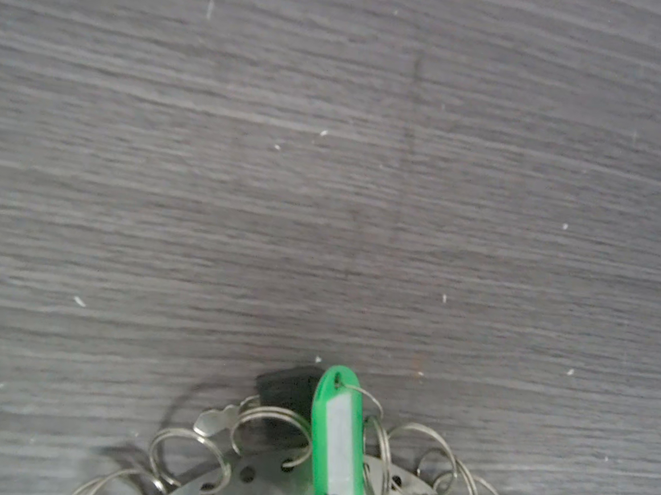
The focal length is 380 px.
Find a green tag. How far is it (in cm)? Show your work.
Location: (339, 403)
Endpoints: (312, 451), (363, 450)
Size in pixels = √((363 - 312)² + (451 - 450)²) = 51 px
Actual size ≈ 1.4 cm
Distance from the camera = focal length × actual size / size in pixels = 380 × 1.4 / 51 = 10.4 cm
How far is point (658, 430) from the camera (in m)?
0.14
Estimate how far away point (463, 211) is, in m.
0.12
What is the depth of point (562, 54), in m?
0.13
